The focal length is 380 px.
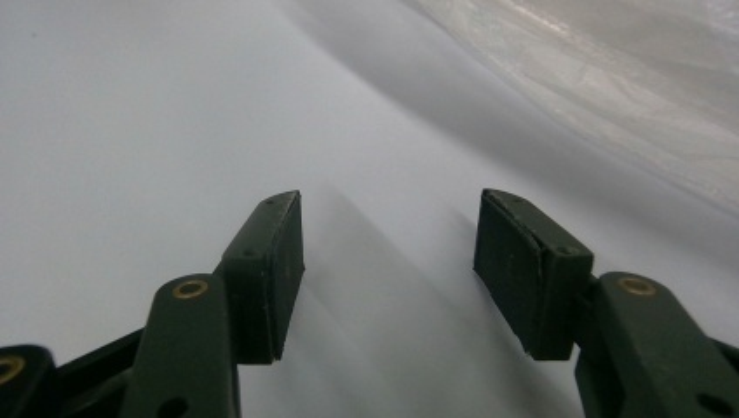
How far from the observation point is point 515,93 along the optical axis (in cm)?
13.4

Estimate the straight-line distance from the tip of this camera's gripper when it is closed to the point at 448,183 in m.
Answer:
0.023

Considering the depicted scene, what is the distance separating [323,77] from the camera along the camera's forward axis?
0.483 feet

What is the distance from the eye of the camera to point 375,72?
5.72 inches

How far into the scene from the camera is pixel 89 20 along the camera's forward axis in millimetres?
183

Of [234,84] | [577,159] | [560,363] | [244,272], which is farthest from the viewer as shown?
[234,84]

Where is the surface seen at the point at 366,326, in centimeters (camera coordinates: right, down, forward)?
(-0.1, 3.2, 10.3)

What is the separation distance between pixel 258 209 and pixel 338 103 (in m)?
0.070

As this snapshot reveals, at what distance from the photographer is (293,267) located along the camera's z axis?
86mm

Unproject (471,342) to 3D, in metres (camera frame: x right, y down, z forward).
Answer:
(0.027, 0.035, 0.098)

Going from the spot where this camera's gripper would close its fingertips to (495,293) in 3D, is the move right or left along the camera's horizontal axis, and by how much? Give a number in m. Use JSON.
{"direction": "right", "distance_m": 0.020}

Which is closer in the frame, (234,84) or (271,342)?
(271,342)

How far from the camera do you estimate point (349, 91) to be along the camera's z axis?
14.3 cm

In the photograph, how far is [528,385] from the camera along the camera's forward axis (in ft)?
0.304

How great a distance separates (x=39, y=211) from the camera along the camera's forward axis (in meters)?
0.134

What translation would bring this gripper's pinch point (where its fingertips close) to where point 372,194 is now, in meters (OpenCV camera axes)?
(-0.008, -0.011, 0.009)

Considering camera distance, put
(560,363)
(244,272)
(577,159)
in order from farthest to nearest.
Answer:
(577,159)
(560,363)
(244,272)

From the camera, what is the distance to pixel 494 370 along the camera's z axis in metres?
0.095

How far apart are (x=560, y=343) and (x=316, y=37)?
143mm

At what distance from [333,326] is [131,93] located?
0.131 metres

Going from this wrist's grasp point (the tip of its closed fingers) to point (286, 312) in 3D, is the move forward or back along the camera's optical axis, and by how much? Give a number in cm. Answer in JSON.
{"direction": "back", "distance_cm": 3.4}

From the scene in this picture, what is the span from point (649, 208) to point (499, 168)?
4.4 centimetres

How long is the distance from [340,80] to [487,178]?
0.067 metres

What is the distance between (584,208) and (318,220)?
8.1 cm

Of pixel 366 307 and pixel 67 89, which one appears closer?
pixel 366 307

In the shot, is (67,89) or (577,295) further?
(67,89)

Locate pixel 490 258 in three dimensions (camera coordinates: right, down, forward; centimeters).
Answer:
(2.8, 1.1, 8.6)
